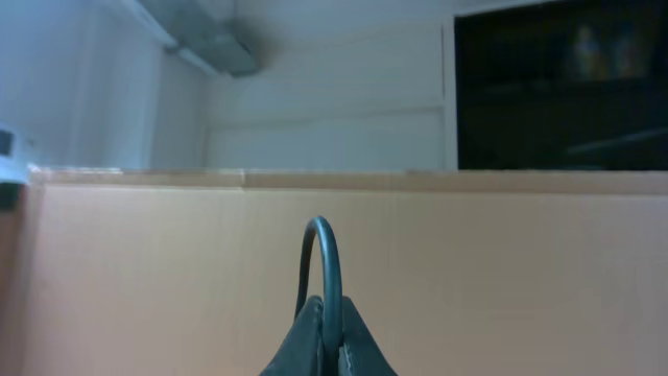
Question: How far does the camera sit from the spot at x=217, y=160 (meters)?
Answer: 2.07

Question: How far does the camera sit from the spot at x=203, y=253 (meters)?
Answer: 0.58

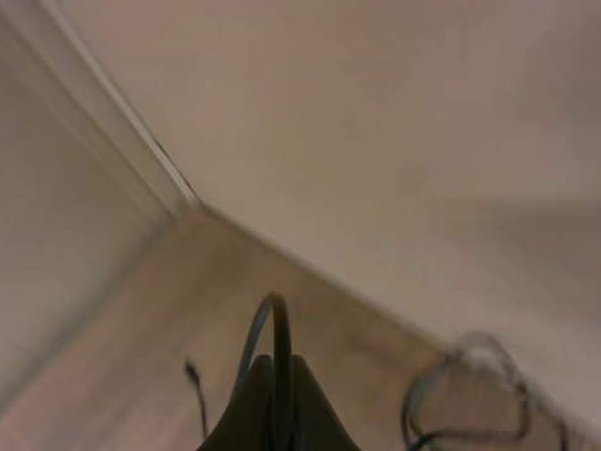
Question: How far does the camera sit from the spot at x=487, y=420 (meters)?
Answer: 0.36

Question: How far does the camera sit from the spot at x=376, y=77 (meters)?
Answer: 0.19

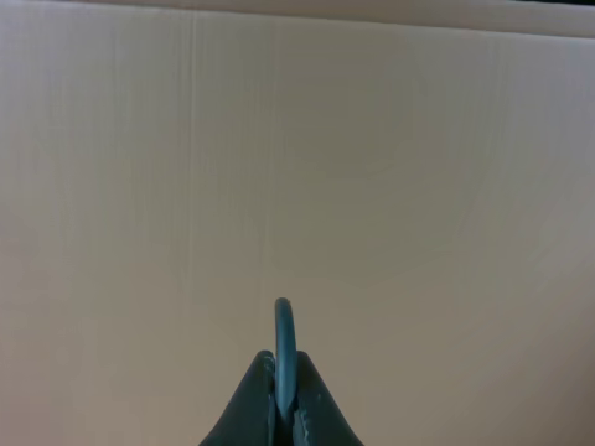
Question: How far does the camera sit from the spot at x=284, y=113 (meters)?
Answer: 0.45

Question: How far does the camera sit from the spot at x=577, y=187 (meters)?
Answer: 0.49

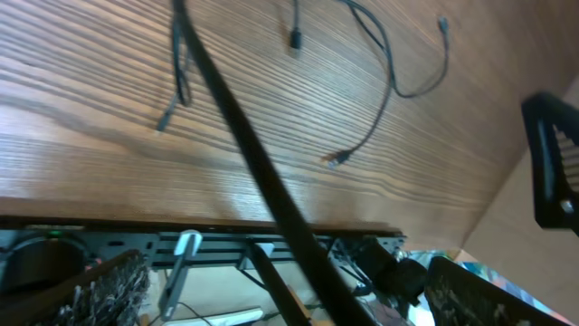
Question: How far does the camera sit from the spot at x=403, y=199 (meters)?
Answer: 0.62

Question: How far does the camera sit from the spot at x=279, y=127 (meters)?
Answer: 0.39

